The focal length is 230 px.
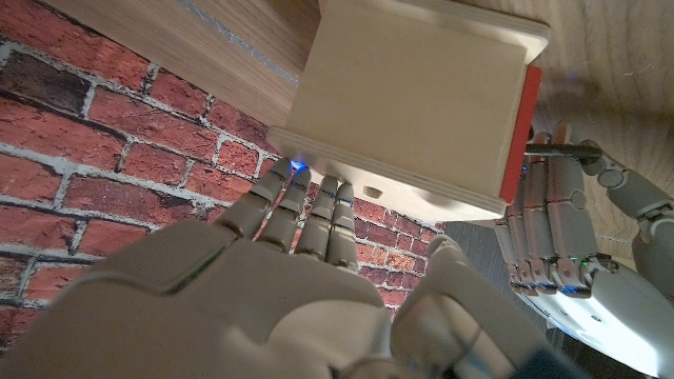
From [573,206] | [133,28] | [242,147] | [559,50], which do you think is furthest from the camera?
[242,147]

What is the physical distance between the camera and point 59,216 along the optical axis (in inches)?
15.06

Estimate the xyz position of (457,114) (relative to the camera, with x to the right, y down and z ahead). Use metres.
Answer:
(0.070, -0.042, 0.130)

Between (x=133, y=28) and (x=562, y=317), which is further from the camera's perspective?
(x=133, y=28)

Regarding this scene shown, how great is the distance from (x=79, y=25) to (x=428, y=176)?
54.2 cm

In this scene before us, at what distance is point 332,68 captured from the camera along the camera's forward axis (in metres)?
0.14

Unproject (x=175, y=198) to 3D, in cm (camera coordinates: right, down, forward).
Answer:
(-31.9, 0.6, 47.1)

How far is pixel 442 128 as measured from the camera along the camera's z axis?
128mm

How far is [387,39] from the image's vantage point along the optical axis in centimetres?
14.3

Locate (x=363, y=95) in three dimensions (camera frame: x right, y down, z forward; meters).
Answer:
(0.018, -0.053, 0.133)

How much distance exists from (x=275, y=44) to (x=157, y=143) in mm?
334

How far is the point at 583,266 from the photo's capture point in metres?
0.17

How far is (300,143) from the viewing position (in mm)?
125

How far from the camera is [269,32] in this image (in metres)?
0.23

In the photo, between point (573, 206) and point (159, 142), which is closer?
point (573, 206)

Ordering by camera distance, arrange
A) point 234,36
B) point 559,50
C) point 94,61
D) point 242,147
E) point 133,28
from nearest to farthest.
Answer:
point 559,50
point 234,36
point 133,28
point 94,61
point 242,147

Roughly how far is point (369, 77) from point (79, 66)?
19.07 inches

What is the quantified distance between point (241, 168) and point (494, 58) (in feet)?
1.66

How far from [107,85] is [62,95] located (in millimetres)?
56

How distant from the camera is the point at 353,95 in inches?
5.25

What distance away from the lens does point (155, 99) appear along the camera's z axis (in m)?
0.42

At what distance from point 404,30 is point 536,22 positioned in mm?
73

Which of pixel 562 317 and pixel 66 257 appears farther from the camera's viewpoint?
pixel 66 257
